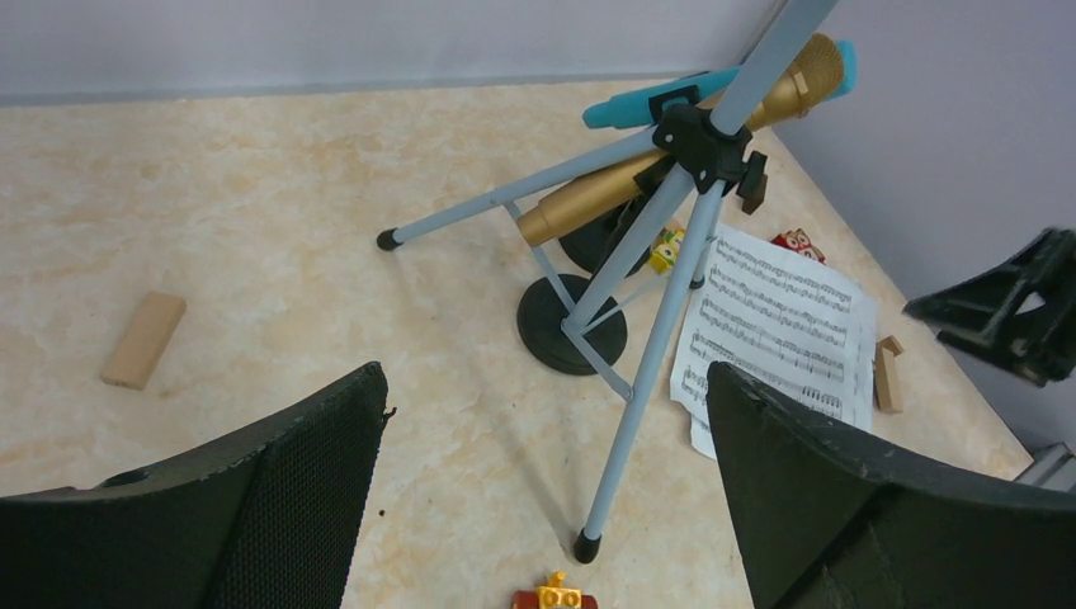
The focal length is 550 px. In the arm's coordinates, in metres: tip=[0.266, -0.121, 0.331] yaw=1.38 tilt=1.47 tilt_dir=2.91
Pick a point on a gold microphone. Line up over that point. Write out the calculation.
Gold microphone: at (812, 76)
Where the gripper would land: (414, 561)
Offset right in the picture: about 0.173 m
Offset up in the picture: about 0.232 m
Picture right, in the arm's axes = (cos(yaw), sin(yaw)) = (cos(1.38), sin(1.38)) = (0.190, 0.982)
Picture up, in the arm's axes = (-sin(yaw), cos(yaw)) = (-0.982, 0.190)
Move = offset right * picture right + offset up * picture up = 0.173 * (0.190, 0.982) + 0.232 * (-0.982, 0.190) = (-0.195, 0.214) m
New position = tip + move = (0.266, -0.121) + (-0.195, 0.214) = (0.071, 0.093) m
Length of the move = sqrt((-0.195)^2 + 0.214^2) = 0.290 m
Already lined up (within 0.02 m)? 0.290 >= 0.02, so no
